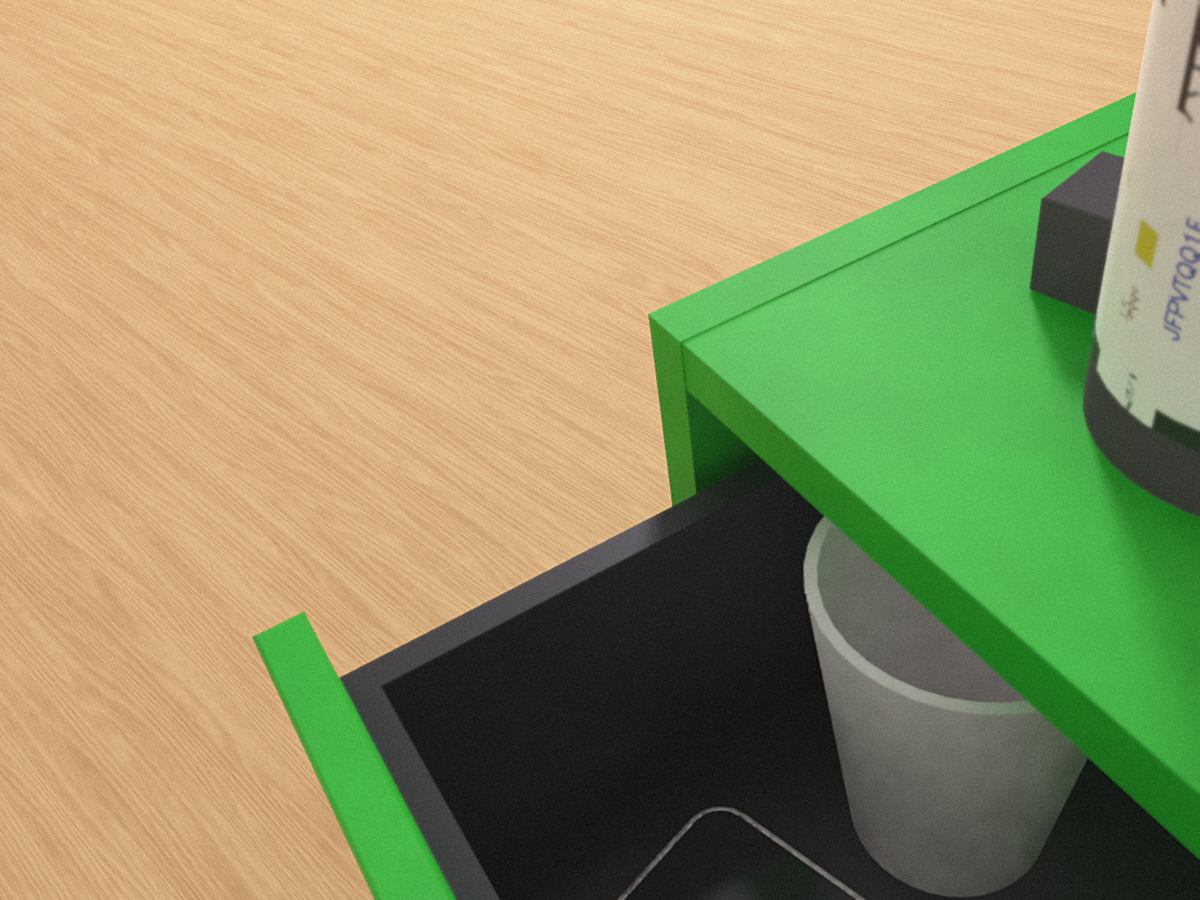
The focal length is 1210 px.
<question>Along the viewing direction, how far away is point x=1085, y=850?</question>
<answer>322 millimetres</answer>
<question>Distance of point x=270, y=667 from camera < 400 millimetres? Answer yes or no.</question>
<answer>yes</answer>
<question>Give the depth of point x=1145, y=690 relative to the camera.</question>
<answer>199 millimetres</answer>
<question>Tell me the distance from the camera to point x=1015, y=646.</question>
<answer>213 millimetres</answer>
<question>camera to point x=559, y=864 distance pls</question>
<answer>339 millimetres</answer>
<question>What's the distance to point x=611, y=701 from the camera position?</question>
<answer>319 millimetres</answer>
